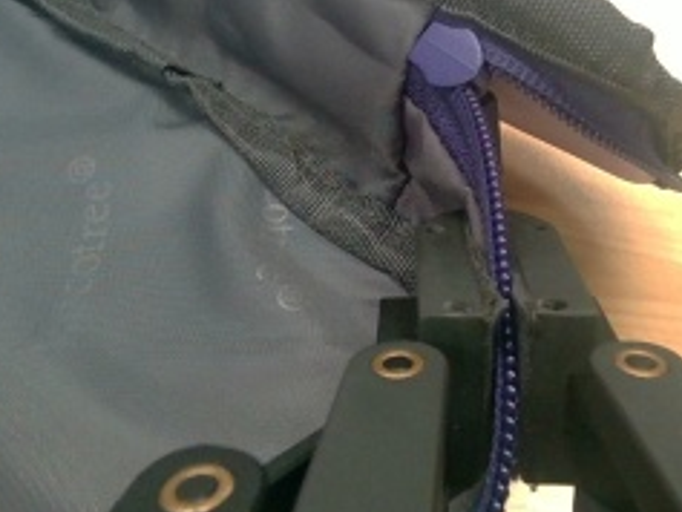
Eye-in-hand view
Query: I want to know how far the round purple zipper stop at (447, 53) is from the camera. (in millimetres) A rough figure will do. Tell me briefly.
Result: The range from the camera to the round purple zipper stop at (447, 53) is 96 millimetres.
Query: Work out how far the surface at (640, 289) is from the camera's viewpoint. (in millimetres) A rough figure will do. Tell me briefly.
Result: The estimated depth of the surface at (640, 289) from the camera is 167 millimetres.
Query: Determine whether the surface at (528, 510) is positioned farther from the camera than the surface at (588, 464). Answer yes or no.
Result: yes
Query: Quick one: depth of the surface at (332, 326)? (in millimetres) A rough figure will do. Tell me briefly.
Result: From the lens, the surface at (332, 326) is about 136 millimetres away.
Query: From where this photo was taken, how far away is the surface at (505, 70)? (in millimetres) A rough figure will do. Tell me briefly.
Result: The camera is separated from the surface at (505, 70) by 93 millimetres.
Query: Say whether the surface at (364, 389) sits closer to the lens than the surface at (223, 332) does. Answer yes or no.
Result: yes
